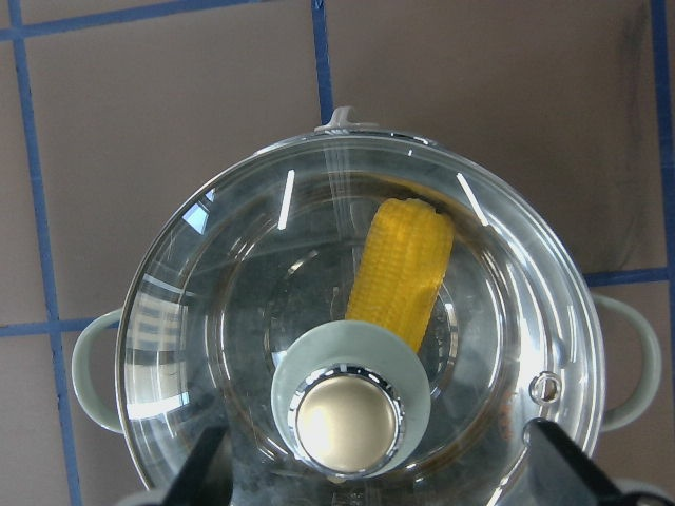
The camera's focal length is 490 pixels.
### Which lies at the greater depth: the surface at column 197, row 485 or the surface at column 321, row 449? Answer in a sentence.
Of the surface at column 197, row 485 and the surface at column 321, row 449, the one with the larger depth is the surface at column 321, row 449.

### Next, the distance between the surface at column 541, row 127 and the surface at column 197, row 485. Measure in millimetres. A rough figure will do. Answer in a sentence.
Taking depth into account, the surface at column 541, row 127 and the surface at column 197, row 485 are 335 millimetres apart.

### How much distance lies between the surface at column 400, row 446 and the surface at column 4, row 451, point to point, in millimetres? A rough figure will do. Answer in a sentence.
A straight line from the surface at column 400, row 446 to the surface at column 4, row 451 would be 393 millimetres long.

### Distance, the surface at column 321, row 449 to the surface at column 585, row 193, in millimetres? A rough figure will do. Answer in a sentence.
distance from the surface at column 321, row 449 to the surface at column 585, row 193 is roughly 279 millimetres

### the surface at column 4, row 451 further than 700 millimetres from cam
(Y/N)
N

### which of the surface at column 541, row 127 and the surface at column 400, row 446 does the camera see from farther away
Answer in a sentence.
In this photo, of the surface at column 541, row 127 and the surface at column 400, row 446, the more distant one is the surface at column 541, row 127.

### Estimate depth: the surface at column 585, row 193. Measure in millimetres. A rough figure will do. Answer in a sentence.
Measured from the camera, the surface at column 585, row 193 is 356 millimetres away.

